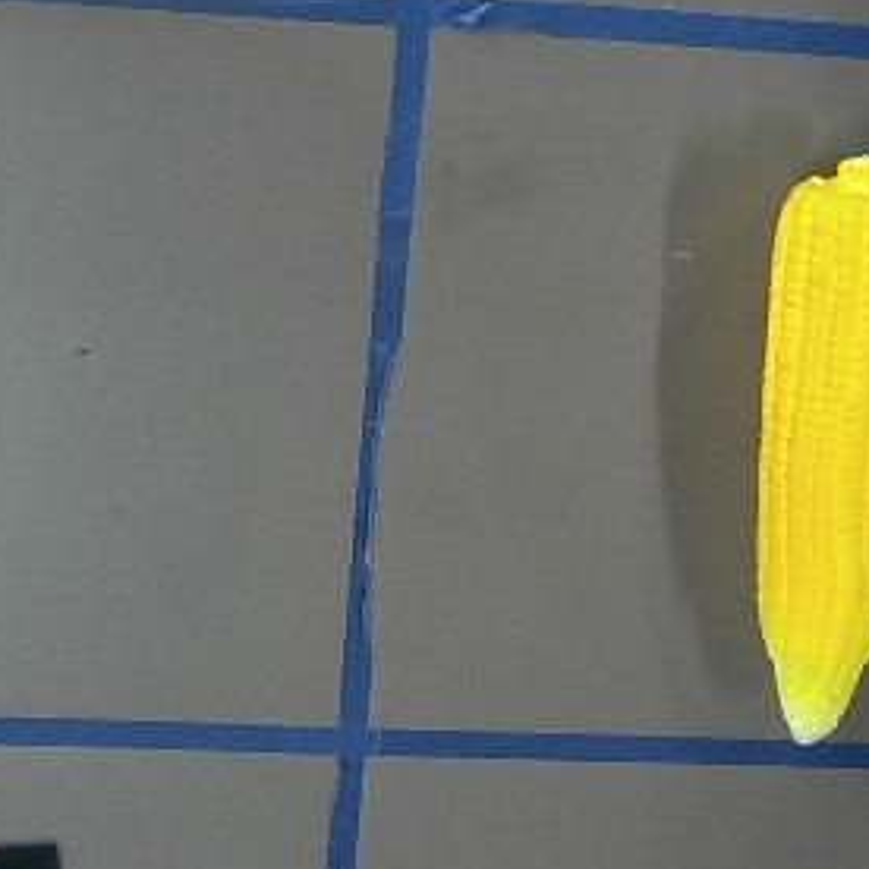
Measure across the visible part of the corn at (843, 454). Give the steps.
Physical span ≈ 18.5 cm
Endpoints: (820, 737), (868, 159)
Span in the image = √((868 - 820)² + (737 - 159)²) = 580 px
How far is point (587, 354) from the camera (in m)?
0.46
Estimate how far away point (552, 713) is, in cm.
49.4
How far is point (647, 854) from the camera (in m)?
0.51
